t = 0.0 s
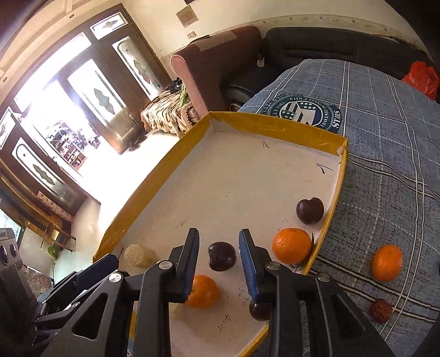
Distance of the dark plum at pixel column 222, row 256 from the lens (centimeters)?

14.6

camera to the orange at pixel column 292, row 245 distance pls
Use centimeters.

12.6

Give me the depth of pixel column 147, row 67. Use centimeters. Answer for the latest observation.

223.2

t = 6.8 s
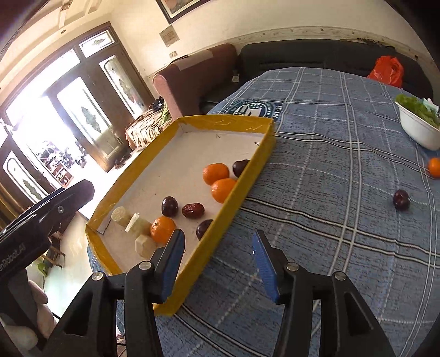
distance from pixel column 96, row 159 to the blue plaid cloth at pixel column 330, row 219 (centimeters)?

319.4

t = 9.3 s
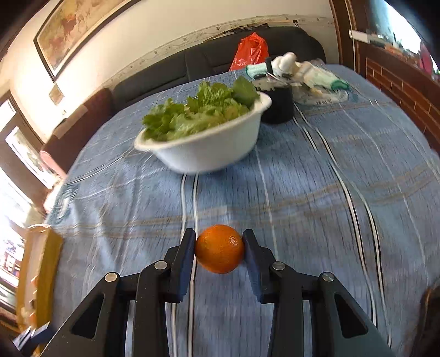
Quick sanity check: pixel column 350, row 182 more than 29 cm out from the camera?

Nope.

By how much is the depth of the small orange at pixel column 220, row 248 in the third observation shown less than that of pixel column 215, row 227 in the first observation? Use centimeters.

9.3

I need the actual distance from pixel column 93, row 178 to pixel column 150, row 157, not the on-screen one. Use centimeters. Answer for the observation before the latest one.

331.1

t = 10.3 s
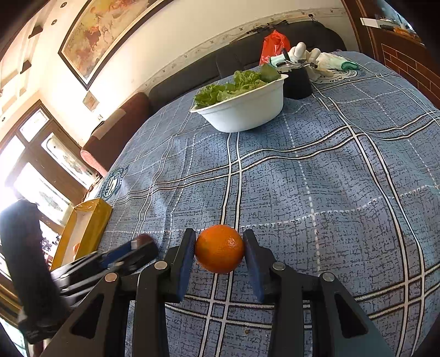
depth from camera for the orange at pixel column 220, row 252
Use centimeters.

10.1

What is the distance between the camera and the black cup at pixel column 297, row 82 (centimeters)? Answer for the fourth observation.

20.3

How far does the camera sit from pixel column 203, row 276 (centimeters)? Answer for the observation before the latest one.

12.6

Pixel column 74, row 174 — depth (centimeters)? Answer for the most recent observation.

233.2

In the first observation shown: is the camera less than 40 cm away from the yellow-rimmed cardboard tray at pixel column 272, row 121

Yep.

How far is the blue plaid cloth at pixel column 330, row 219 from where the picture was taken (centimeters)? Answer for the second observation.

15.5

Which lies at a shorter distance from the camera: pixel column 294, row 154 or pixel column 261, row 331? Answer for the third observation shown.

pixel column 261, row 331

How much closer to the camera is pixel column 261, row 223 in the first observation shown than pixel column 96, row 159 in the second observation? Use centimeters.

219.9

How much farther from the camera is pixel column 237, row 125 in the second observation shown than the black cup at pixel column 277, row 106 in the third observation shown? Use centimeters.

11.4

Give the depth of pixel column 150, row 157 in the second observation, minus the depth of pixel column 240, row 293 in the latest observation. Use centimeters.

22.0

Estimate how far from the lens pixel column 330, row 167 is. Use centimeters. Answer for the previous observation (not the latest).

13.8

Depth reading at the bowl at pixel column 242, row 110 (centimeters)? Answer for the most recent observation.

18.0

